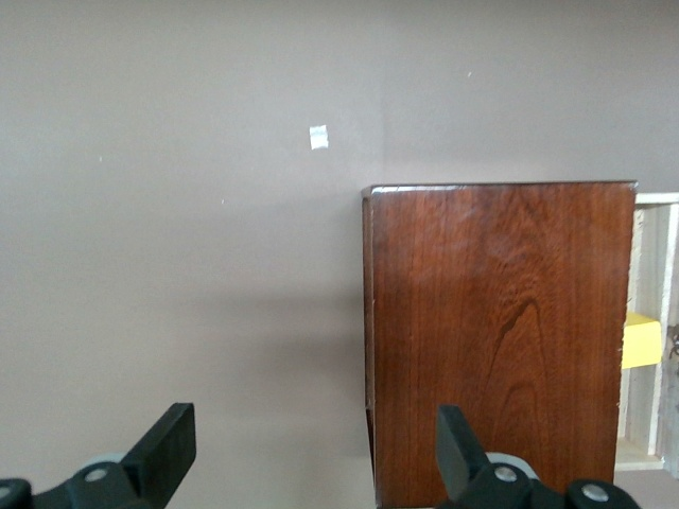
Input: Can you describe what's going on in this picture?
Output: Two black gripper fingers reach in from the bottom edge, with a glossy reddish-brown wooden piece near the right one. Behind it is a plain grey surface with a small white patch. At the right edge, a pale frame-like structure with something yellow is partly hidden.
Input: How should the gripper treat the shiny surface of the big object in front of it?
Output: Gently, to avoid scratching it.
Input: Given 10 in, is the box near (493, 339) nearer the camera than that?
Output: no
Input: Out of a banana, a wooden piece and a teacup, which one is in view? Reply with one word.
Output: Wood
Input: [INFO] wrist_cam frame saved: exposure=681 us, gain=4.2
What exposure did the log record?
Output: The log recorded an exposure of 681 us.
